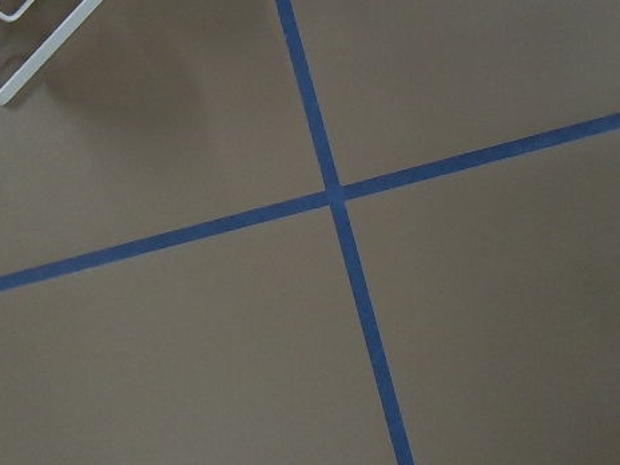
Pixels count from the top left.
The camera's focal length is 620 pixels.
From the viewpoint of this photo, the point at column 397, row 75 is 15.6in away.
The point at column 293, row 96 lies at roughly 15.9in from the camera.
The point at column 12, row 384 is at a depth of 16.7in.
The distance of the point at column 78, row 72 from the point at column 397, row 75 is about 8.5in.
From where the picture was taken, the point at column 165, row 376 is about 16.2in away.
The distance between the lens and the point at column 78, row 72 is 16.6in.
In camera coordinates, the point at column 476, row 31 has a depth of 15.4in.
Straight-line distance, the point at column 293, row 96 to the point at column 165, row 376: 7.9in.
